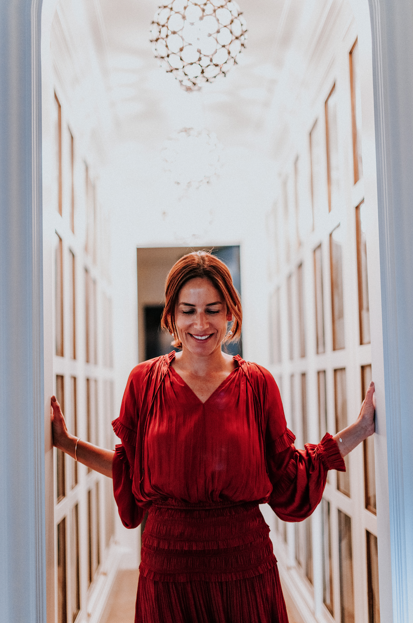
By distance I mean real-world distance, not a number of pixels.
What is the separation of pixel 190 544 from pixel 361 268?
39.7 inches

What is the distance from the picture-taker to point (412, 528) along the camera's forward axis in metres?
1.30

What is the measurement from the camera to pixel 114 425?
176 cm

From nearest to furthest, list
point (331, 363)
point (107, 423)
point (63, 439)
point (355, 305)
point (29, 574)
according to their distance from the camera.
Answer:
point (29, 574) → point (63, 439) → point (355, 305) → point (331, 363) → point (107, 423)

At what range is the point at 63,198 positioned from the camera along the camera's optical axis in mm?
2395

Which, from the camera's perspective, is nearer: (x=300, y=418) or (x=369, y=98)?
(x=369, y=98)

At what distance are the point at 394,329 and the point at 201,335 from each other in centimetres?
54

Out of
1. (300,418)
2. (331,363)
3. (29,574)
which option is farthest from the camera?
(300,418)

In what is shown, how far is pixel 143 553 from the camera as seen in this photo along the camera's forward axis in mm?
1629

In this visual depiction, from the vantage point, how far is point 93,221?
354 centimetres

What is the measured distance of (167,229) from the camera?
4355 millimetres

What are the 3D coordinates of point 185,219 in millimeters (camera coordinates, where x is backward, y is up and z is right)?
(-3438, 530, -119)

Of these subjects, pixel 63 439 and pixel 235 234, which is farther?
pixel 235 234

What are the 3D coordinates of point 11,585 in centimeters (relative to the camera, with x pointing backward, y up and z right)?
(-125, -58, -41)

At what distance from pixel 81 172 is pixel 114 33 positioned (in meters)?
0.73

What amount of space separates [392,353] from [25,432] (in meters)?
0.83

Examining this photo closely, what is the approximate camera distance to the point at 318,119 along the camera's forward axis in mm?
2639

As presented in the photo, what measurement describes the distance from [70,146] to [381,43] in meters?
1.71

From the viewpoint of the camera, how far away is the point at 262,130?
3719 millimetres

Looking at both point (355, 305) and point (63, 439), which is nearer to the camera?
point (63, 439)

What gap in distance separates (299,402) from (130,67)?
2022 millimetres

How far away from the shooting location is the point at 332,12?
2.14 meters

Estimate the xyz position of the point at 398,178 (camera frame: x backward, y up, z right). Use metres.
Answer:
(-1.35, 0.30, 0.43)
